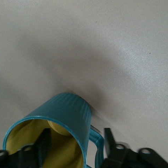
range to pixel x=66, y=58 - 199 millimeters.
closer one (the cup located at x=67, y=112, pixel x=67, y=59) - The cup located at x=67, y=112.
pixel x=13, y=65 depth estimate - 213 millimeters.
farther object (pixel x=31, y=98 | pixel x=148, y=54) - Pixel x=31, y=98.
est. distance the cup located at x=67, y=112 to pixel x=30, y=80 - 101 millimeters.
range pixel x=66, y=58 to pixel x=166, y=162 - 163 millimeters.
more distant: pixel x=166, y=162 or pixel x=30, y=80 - Pixel x=30, y=80.
